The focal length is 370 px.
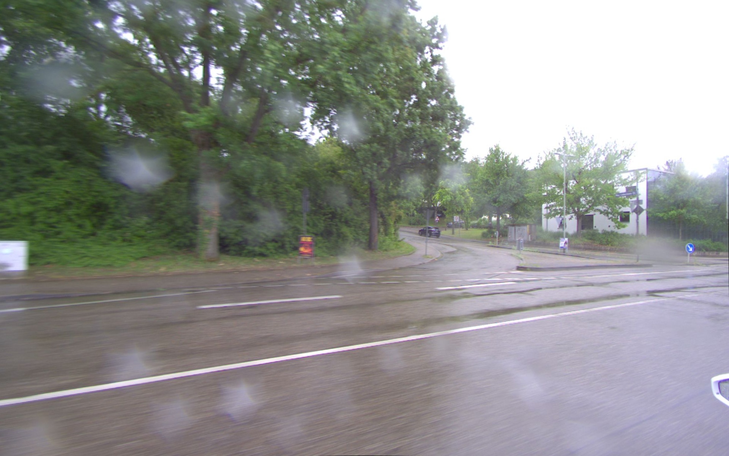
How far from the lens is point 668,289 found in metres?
10.1

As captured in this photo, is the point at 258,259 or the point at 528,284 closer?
the point at 528,284

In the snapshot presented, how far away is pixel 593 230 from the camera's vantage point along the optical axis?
150ft

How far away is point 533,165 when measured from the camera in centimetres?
4530

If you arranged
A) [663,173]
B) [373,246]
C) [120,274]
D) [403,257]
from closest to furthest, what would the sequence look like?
[120,274], [403,257], [373,246], [663,173]

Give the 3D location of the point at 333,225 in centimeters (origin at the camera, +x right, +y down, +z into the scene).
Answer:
(-196, -30, 2192)

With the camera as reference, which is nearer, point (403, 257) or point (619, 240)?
point (403, 257)

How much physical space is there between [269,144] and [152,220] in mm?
6111

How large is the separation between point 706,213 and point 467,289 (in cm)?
5411

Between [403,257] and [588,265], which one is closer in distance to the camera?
[588,265]

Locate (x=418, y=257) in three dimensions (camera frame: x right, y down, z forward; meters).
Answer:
(2.94, 1.50, 21.56)

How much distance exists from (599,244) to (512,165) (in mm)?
15255

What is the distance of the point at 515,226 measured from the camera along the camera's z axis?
50.6 meters

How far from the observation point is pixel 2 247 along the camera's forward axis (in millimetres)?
10177

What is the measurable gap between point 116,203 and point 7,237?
201 inches

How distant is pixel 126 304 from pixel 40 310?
270cm

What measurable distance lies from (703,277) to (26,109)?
25.0 meters

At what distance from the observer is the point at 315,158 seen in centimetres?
2562

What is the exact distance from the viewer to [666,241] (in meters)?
40.5

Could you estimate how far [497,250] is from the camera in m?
28.6

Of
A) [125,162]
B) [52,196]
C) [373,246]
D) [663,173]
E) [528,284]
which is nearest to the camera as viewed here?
[528,284]

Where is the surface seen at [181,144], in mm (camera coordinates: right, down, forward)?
(-8164, -3622, 16420)

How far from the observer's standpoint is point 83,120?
47.9 feet
